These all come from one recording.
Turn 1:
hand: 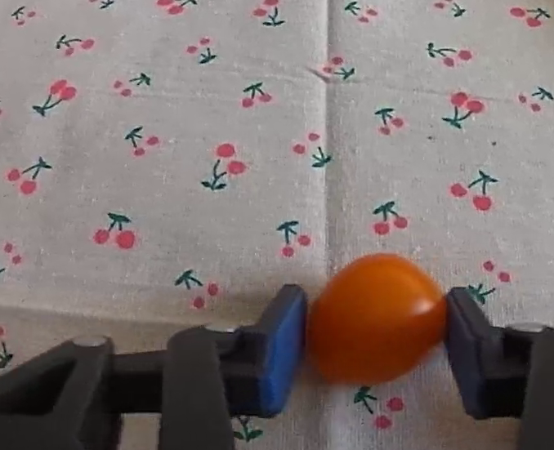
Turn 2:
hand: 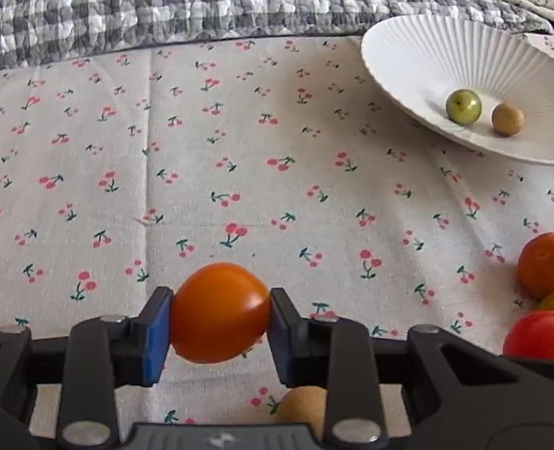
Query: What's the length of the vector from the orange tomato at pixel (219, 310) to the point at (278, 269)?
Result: 10.7 cm
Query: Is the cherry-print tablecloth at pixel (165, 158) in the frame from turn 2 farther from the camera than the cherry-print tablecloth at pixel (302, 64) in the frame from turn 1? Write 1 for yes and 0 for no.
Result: 1
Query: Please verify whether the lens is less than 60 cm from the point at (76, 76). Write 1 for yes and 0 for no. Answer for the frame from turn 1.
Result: 1
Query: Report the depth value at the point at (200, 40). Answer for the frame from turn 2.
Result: 39.4 cm
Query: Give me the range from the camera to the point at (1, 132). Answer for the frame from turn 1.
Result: 21.4 cm
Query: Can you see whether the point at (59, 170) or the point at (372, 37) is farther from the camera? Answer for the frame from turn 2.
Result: the point at (372, 37)
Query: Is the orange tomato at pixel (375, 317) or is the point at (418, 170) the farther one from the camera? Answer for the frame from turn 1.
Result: the point at (418, 170)
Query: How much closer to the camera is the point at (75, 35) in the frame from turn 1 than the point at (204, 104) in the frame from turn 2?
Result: 9.8 cm
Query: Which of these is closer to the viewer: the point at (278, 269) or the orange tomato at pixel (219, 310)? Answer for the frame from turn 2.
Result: the orange tomato at pixel (219, 310)
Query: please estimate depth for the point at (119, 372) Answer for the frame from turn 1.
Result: 9.8 cm
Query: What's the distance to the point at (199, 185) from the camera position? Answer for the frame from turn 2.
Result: 28.0 cm
